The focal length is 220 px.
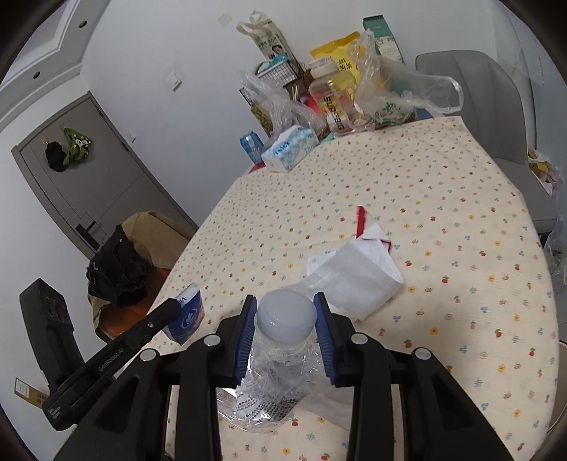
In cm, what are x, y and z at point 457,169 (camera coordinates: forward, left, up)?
(24.4, -27.1, 11.5)

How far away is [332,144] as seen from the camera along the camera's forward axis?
49.5 centimetres

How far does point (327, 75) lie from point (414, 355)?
550mm

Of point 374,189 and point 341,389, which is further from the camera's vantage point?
point 374,189

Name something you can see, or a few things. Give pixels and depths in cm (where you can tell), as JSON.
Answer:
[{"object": "crushed bottle", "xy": [280, 358], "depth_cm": 12.3}, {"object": "face mask", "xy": [358, 280]}]

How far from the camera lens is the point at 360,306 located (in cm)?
18.1

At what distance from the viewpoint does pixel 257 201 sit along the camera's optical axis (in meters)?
0.501

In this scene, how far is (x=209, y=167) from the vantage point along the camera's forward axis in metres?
1.339

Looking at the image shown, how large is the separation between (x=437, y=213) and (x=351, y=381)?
24.7 cm

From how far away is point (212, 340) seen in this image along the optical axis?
0.075 metres

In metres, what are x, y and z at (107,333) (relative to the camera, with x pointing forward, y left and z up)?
(0.568, 0.661, -0.339)

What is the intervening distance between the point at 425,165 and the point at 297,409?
1.256 ft

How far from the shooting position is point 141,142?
1.312 meters

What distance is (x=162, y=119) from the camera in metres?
1.118

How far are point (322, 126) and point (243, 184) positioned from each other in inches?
11.93

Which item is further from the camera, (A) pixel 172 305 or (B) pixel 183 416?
(A) pixel 172 305

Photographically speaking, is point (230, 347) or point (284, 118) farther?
point (284, 118)

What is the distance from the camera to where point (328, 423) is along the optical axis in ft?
0.450
